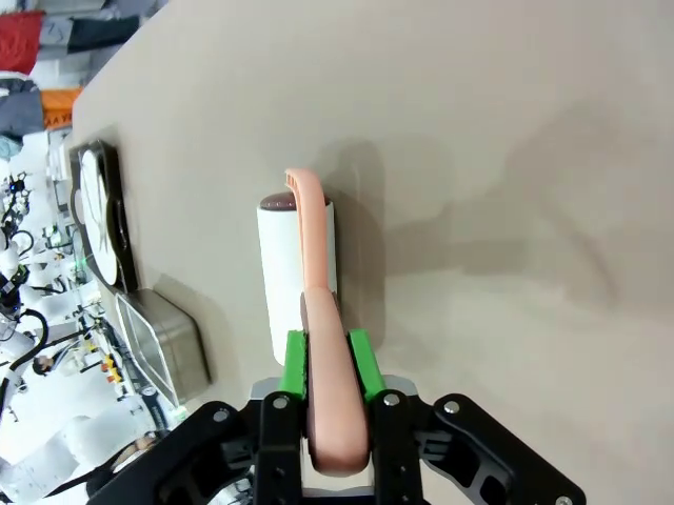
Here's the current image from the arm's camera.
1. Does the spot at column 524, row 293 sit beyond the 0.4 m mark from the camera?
no
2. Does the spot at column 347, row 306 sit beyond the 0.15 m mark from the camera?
yes
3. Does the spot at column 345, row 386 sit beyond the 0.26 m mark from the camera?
no
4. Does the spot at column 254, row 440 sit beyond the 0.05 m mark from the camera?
yes
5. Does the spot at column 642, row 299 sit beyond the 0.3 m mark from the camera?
no
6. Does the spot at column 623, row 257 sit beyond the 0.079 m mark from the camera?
yes
